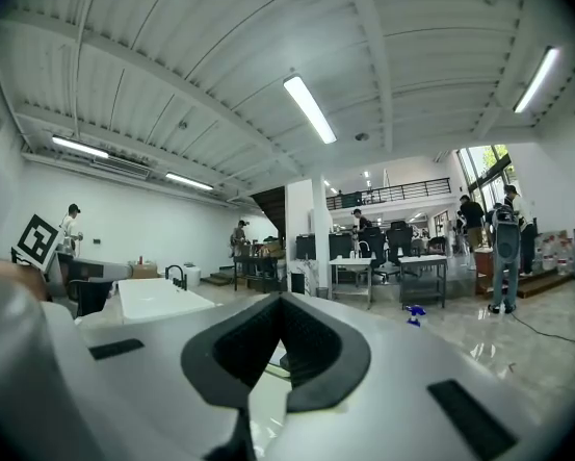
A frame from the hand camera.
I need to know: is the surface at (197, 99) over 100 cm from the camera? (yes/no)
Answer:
yes
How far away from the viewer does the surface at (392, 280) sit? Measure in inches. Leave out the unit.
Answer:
120.1
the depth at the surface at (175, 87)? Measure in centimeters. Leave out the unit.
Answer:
110.0
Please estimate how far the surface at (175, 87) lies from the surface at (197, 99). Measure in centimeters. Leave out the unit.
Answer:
30.0
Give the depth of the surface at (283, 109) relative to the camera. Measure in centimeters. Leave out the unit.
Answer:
189.3
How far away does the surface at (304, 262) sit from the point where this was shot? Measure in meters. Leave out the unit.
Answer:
2.933
